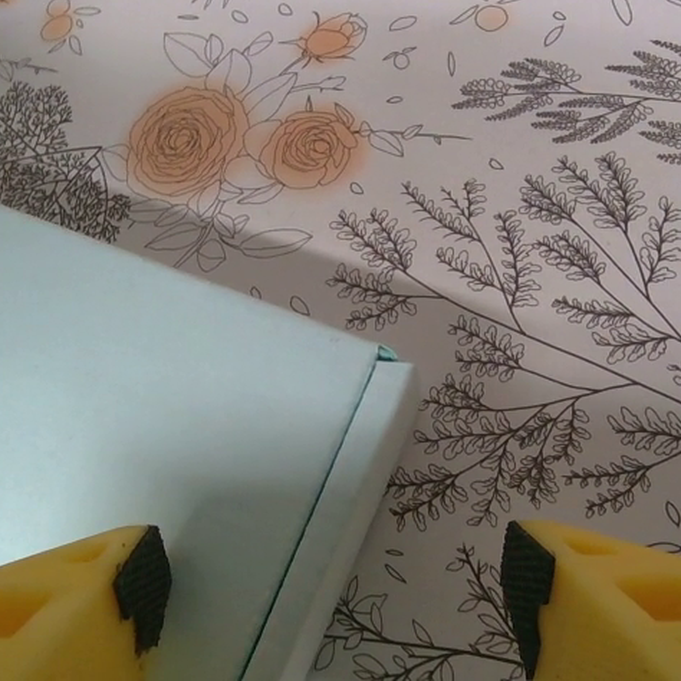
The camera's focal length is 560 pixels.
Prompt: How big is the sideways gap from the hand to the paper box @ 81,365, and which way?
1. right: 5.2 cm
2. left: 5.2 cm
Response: 2. left: 5.2 cm

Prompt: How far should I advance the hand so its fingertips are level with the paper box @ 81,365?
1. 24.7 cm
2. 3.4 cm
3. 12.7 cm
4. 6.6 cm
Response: 2. 3.4 cm

